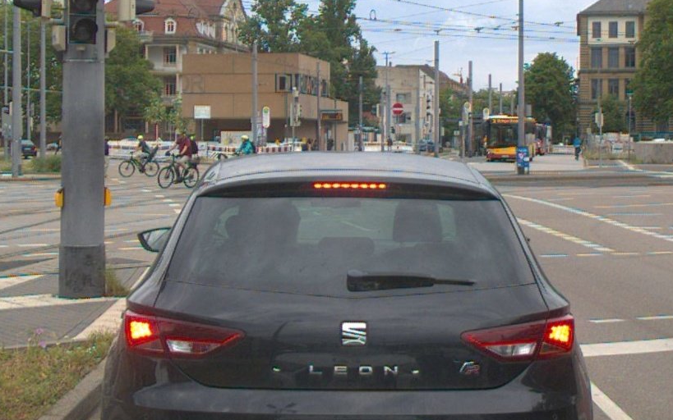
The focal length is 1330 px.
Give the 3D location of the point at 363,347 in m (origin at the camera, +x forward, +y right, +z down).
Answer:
(4.18, 0.09, 0.41)

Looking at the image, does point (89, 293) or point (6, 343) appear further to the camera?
point (89, 293)

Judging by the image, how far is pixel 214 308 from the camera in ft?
14.1

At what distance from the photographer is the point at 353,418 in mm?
4147

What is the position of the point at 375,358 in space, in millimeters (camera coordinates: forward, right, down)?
(4170, 122, 439)

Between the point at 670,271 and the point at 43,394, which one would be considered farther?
the point at 670,271

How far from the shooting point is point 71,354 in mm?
8745

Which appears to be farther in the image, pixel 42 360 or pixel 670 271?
pixel 670 271

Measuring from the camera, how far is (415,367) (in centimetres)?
418

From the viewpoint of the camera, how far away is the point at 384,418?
4134 mm

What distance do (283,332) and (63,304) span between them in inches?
337

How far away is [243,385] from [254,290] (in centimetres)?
30

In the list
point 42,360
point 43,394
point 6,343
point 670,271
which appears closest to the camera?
point 43,394

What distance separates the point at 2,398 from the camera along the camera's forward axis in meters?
7.37

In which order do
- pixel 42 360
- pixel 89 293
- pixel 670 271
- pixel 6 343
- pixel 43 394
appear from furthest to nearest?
pixel 670 271 → pixel 89 293 → pixel 6 343 → pixel 42 360 → pixel 43 394

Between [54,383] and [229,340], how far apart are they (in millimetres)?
3793

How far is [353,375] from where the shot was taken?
13.8 ft

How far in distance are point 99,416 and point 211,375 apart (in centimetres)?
333

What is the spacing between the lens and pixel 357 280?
13.7 feet

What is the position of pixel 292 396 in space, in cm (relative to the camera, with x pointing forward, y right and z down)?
(418, -14, 55)

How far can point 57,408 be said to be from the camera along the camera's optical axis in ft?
22.7

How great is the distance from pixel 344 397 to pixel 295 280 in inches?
15.5

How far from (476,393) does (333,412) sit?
0.45 meters
